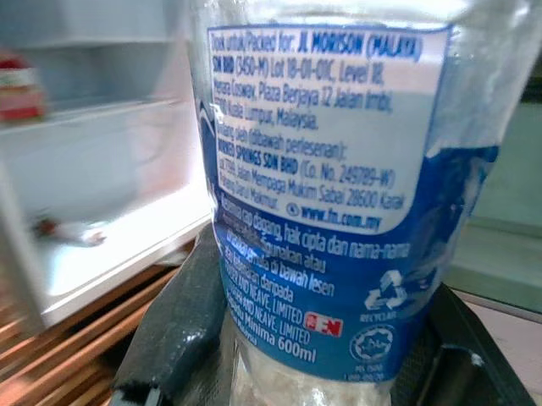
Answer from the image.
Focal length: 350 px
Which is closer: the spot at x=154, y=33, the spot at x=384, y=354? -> The spot at x=384, y=354.
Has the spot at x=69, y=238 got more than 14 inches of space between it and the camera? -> Yes.
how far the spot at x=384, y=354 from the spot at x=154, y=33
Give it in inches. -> 24.5 inches.
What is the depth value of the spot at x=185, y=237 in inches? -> 21.7 inches.
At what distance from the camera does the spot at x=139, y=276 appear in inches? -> 19.5 inches.
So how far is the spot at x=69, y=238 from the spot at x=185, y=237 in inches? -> 6.6 inches.
